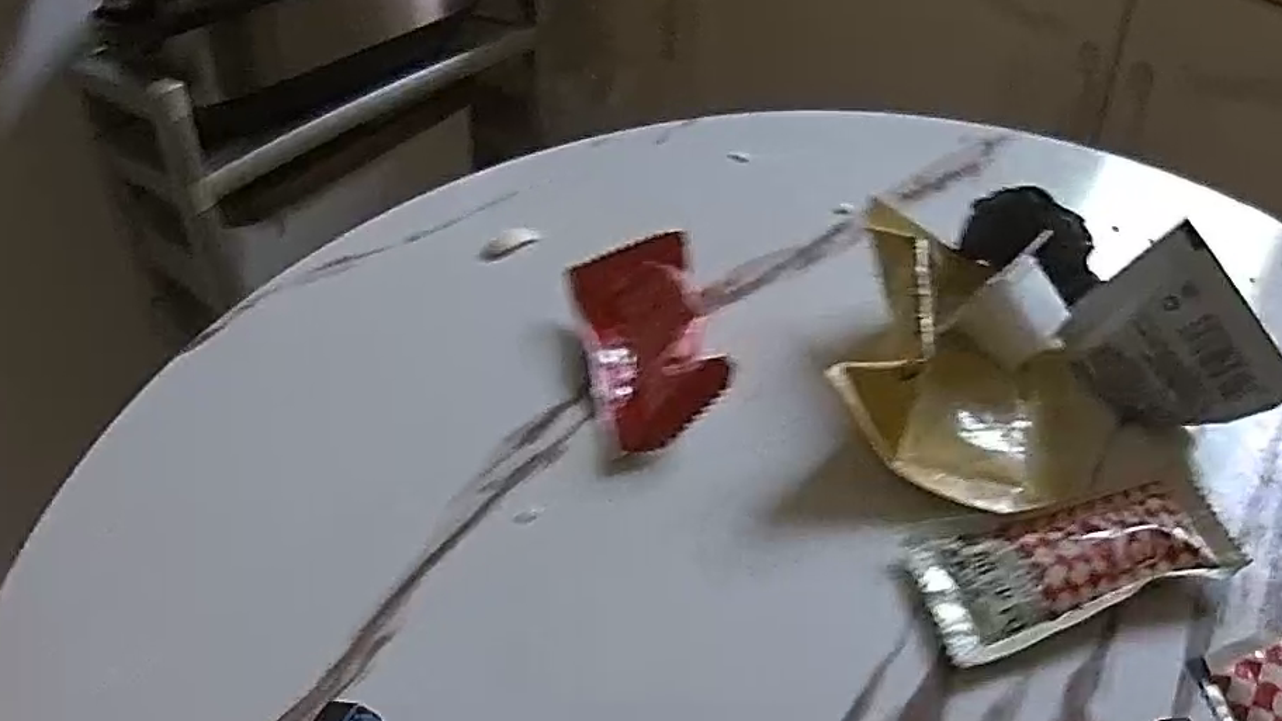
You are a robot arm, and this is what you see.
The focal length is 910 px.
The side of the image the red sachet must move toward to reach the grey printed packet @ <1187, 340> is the right.
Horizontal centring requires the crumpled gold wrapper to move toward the left.
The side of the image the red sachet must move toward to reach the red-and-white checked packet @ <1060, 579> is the right.
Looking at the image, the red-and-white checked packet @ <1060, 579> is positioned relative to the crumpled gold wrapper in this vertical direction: down.
